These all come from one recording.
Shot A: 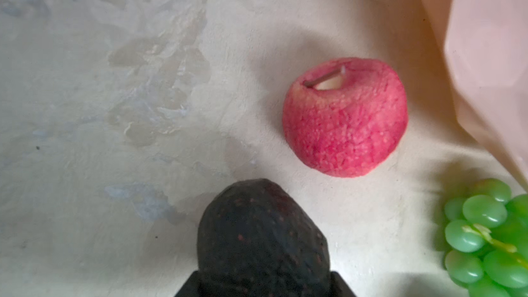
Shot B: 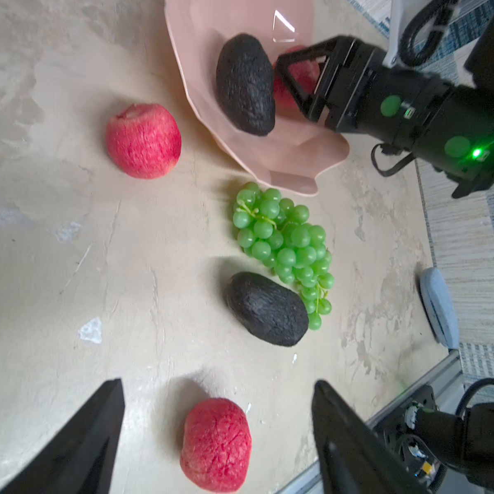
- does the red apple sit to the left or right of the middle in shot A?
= right
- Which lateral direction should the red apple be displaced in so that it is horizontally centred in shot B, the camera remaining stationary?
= right
